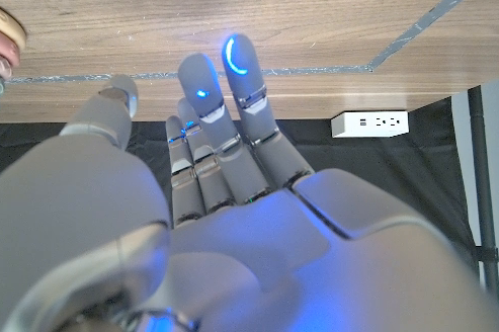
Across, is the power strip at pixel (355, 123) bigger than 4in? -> No
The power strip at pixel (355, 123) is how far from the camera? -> 50.5cm
